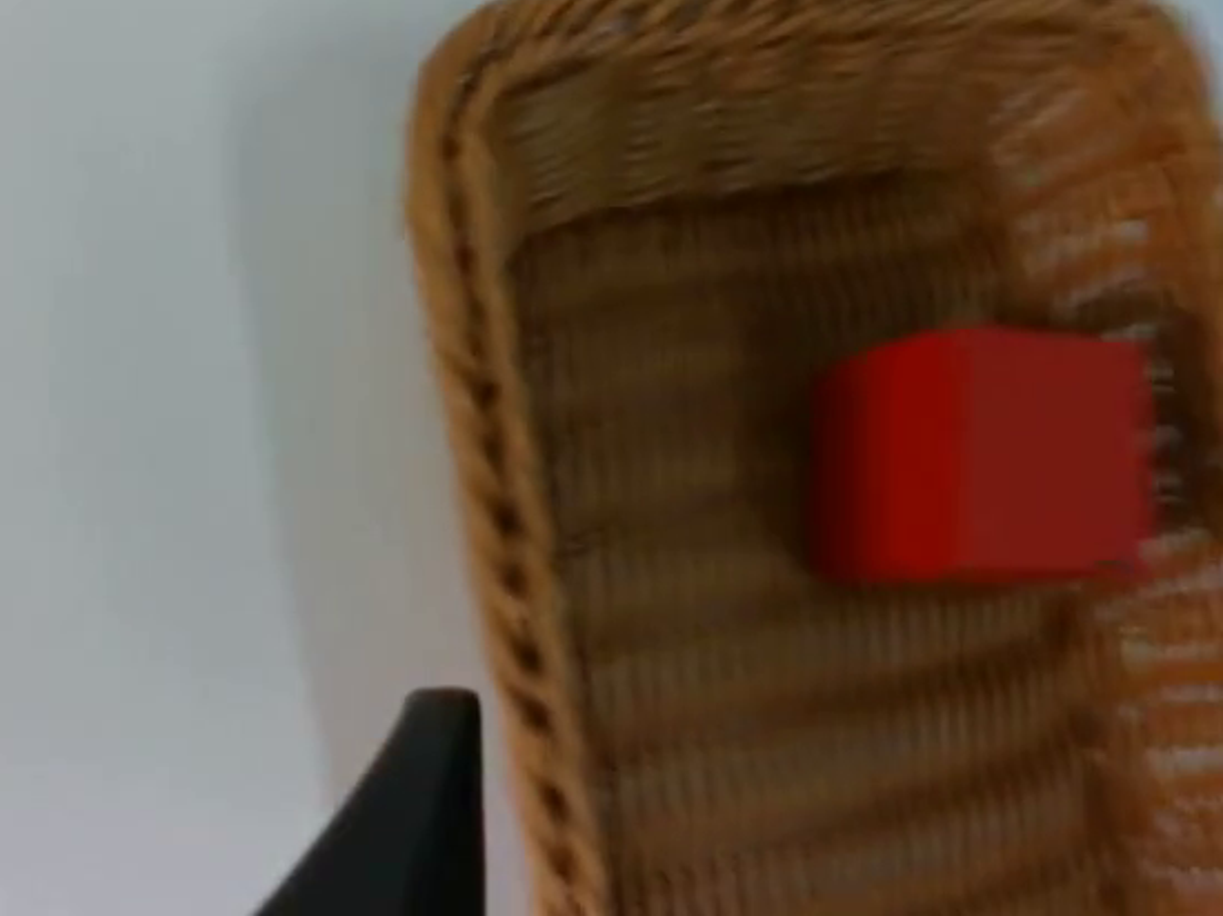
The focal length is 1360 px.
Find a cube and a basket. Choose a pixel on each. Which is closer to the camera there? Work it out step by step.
Cube: pixel (979, 454), depth ≈ 26.9 cm
Basket: pixel (801, 516), depth ≈ 31.4 cm
Comparison: 26.9 < 31.4
Closer to the camera: cube
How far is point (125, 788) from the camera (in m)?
0.272
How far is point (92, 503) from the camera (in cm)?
27.8
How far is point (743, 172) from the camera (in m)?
0.312
